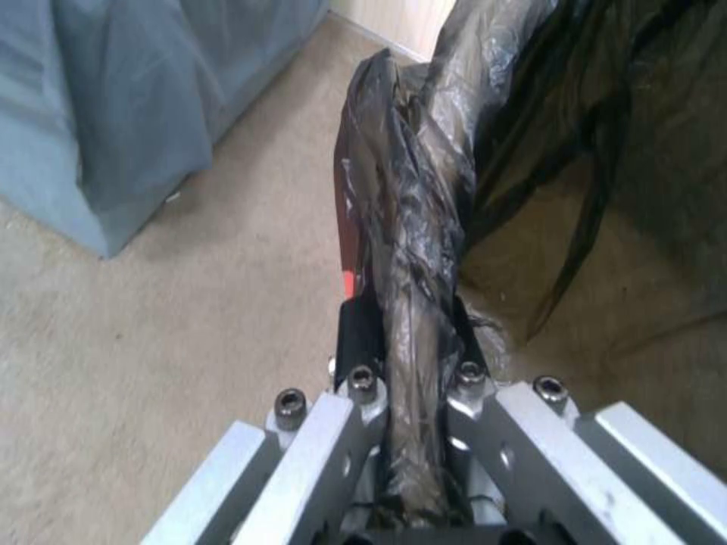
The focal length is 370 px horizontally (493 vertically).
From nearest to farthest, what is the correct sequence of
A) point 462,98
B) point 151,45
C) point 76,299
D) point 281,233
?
point 462,98
point 151,45
point 76,299
point 281,233

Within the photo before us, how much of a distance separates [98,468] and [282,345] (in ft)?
0.74

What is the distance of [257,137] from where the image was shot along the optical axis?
2.215ft

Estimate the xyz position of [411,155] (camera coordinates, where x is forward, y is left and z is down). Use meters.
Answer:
(0.120, -0.016, -0.029)

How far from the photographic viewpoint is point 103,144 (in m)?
0.31

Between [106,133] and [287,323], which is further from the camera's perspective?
[287,323]

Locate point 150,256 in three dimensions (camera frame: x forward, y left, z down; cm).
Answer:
(51.9, 29.7, -1.9)

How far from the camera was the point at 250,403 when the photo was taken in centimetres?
46.2

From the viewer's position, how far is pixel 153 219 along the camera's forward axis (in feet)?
1.79

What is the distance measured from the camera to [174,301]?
0.50 metres

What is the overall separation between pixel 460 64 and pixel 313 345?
16.75 inches

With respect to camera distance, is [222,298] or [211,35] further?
[222,298]

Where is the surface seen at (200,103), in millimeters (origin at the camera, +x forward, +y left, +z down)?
(369, 161, -129)

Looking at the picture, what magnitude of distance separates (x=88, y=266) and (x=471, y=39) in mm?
541

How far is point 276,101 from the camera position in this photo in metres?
0.73

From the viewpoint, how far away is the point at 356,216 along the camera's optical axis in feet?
0.47

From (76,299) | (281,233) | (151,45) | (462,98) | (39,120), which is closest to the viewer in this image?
(462,98)

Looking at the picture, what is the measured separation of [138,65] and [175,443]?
302mm

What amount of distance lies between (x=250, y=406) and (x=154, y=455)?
109 mm

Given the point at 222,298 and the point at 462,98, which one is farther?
the point at 222,298

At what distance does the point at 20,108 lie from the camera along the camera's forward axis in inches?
14.07

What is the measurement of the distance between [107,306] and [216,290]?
0.13 m

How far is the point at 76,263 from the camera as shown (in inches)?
19.12
